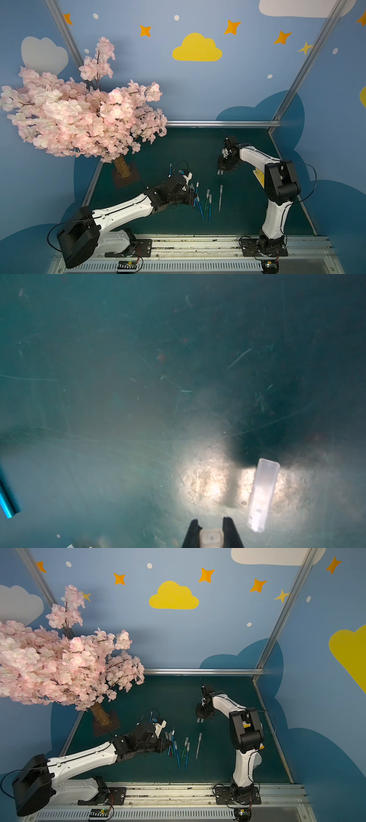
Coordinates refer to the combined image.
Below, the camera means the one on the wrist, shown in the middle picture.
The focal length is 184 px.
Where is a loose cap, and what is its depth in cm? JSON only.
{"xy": [263, 494], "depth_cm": 10.9}
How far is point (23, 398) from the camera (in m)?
0.160
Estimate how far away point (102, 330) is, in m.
0.115
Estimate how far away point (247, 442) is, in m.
0.107
